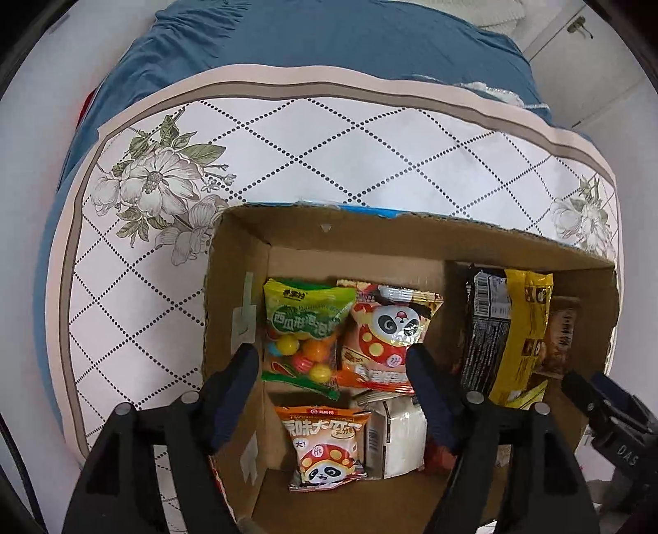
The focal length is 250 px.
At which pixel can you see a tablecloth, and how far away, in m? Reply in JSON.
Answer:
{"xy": [329, 144], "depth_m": 0.199}

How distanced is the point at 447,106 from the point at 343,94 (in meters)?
0.108

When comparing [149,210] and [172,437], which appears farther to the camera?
[149,210]

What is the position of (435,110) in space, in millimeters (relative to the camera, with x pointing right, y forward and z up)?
(105, 196, 167)

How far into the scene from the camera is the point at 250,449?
165mm

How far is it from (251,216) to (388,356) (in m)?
0.136

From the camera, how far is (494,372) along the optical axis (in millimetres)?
186

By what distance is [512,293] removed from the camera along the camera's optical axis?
0.635ft

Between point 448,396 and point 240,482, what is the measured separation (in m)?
0.169

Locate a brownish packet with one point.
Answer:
(561, 337)

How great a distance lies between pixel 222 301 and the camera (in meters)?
0.127

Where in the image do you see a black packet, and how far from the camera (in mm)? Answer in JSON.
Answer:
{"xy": [483, 325], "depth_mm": 189}

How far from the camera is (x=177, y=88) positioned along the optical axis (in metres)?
0.172

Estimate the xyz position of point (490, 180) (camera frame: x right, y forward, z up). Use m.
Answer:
(0.162, 0.204, 0.098)

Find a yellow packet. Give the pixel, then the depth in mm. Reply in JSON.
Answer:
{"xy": [522, 329], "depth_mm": 184}

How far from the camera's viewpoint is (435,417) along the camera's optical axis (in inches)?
2.99

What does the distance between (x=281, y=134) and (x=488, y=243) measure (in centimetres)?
19.0

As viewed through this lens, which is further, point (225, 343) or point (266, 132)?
point (266, 132)

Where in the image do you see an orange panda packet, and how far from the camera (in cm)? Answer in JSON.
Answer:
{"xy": [386, 337], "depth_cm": 17.7}

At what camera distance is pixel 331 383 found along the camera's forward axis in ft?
0.629

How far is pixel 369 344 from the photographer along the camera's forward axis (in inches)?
7.10

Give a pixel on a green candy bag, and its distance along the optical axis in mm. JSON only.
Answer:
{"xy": [306, 325], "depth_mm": 181}

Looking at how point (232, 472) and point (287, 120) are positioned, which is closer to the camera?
point (232, 472)
